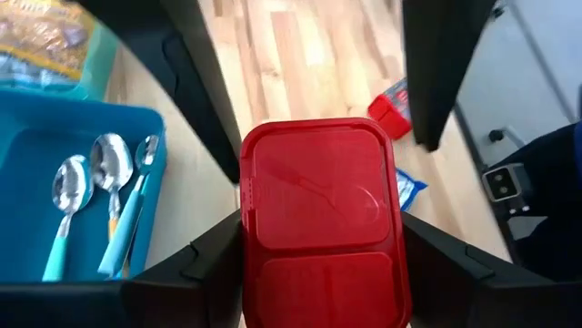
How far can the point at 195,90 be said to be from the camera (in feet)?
0.285

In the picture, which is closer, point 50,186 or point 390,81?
point 50,186

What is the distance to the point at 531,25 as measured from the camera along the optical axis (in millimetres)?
2041

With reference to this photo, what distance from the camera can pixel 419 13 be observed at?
9.5cm

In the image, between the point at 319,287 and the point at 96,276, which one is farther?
the point at 96,276

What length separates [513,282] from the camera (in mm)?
57

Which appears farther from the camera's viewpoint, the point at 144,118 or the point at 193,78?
the point at 144,118

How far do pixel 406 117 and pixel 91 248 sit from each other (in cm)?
40.7

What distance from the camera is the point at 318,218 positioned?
0.082 m

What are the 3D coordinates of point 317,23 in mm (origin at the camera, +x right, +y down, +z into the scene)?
(41, -239, 489)

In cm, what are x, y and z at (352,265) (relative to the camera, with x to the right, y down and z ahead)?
(1.6, 2.6, 7.9)

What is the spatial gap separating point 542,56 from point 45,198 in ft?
8.693

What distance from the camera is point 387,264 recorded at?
7.9cm

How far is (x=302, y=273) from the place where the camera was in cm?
7.8

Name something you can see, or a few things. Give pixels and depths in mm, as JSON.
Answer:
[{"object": "lid", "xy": [317, 219], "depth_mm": 81}, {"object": "tray", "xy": [36, 123], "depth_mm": 331}]

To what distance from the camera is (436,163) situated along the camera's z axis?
438mm

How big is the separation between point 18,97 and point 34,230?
13.6cm

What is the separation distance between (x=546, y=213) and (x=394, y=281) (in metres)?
0.467
